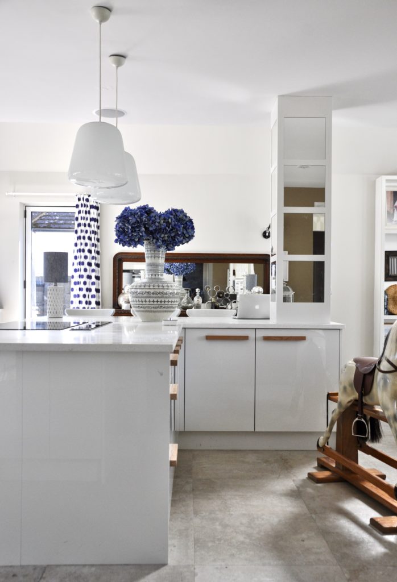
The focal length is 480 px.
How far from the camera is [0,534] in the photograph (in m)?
1.87

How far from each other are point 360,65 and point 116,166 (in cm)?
182

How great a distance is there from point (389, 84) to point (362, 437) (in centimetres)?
243

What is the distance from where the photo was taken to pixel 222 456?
10.7ft

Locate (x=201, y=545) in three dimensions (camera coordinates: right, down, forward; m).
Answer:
(0.01, 1.10, 2.07)

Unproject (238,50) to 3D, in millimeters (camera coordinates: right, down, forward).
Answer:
(237, -1446, 2877)

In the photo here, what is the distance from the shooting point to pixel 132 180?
312 cm

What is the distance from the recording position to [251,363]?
3.36 metres

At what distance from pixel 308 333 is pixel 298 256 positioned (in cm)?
61

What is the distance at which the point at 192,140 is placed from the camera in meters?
5.49

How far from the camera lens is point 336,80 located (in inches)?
131

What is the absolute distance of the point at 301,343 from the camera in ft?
11.1

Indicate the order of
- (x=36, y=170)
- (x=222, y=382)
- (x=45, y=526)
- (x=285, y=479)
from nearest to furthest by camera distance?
(x=45, y=526), (x=285, y=479), (x=222, y=382), (x=36, y=170)

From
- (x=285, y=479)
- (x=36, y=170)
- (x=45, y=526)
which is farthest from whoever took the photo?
(x=36, y=170)

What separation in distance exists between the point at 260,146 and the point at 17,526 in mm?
4725

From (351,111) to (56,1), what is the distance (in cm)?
243

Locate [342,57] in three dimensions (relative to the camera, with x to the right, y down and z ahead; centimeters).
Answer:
(90, -146, 299)

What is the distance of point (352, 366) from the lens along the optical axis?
2.67 metres

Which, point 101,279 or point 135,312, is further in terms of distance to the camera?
point 101,279

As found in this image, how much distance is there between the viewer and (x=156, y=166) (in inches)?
227

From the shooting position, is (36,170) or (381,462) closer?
(381,462)

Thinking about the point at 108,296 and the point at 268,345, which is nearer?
the point at 268,345

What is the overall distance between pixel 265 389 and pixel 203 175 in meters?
3.30
